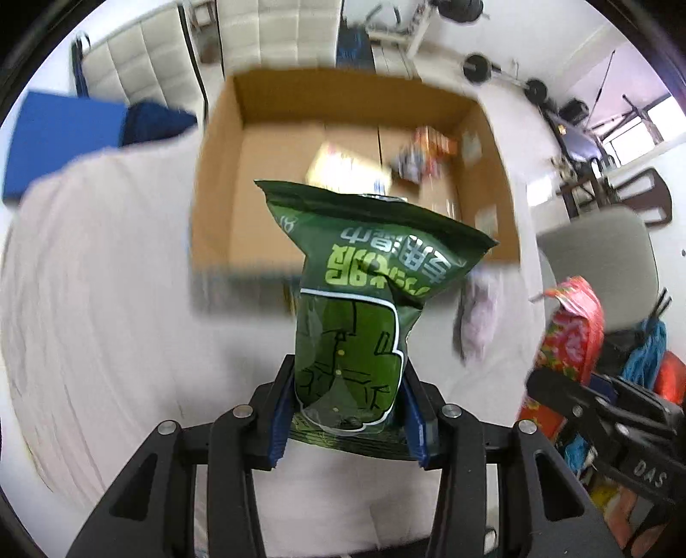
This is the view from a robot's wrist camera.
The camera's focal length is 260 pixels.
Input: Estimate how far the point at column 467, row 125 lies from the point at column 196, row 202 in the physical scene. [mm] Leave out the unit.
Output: 406
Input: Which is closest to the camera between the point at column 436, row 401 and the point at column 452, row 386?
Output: point at column 436, row 401
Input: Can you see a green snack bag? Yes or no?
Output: yes
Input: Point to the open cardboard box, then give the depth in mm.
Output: column 218, row 180, 288 mm
